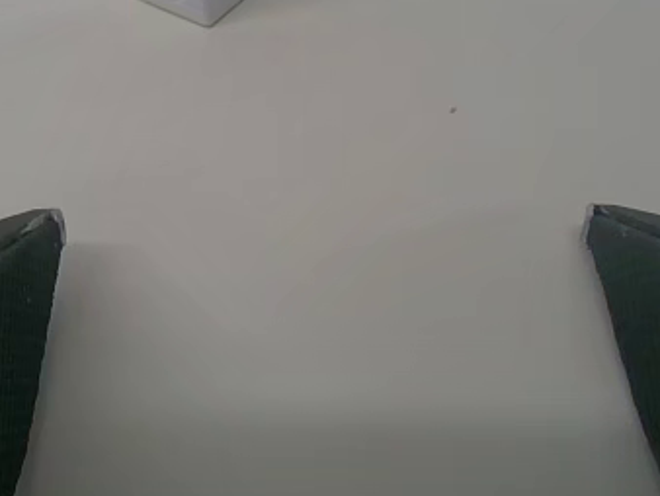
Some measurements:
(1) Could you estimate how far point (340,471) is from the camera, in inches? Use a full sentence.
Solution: The estimated depth of point (340,471) from the camera is 3.6 inches.
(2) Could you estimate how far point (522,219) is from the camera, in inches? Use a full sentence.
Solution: The estimated depth of point (522,219) from the camera is 4.4 inches.
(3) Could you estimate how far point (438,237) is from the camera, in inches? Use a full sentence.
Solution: The estimated depth of point (438,237) from the camera is 4.3 inches.
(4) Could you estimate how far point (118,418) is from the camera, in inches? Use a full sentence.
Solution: The estimated depth of point (118,418) from the camera is 3.7 inches.
